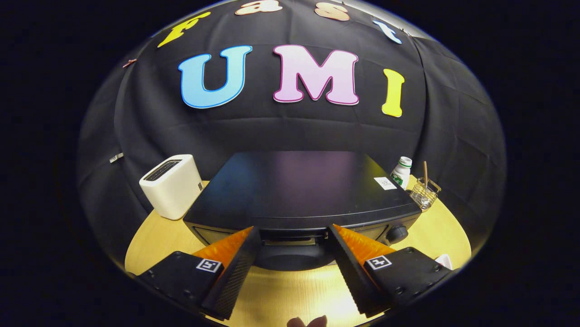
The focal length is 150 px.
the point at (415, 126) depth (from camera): 0.66 metres
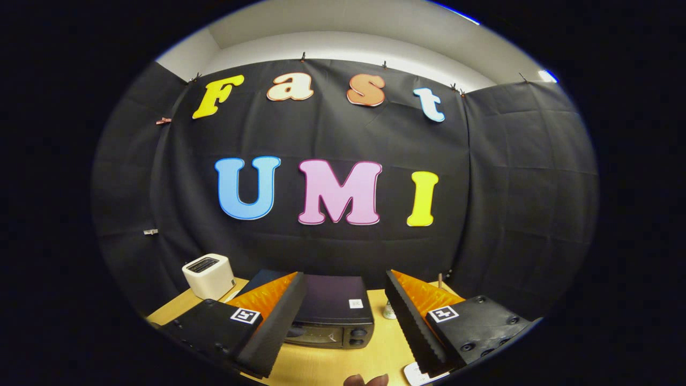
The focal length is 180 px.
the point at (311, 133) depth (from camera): 0.72 metres
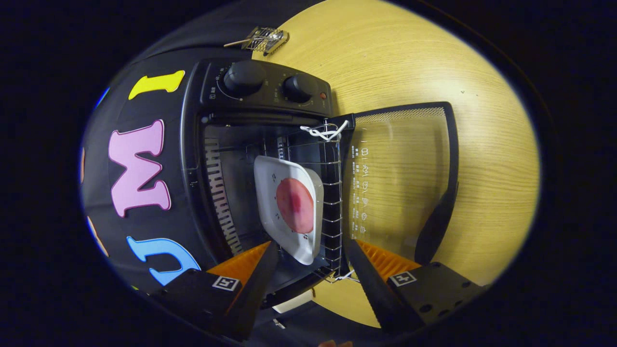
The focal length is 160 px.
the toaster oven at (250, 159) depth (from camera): 0.32 metres
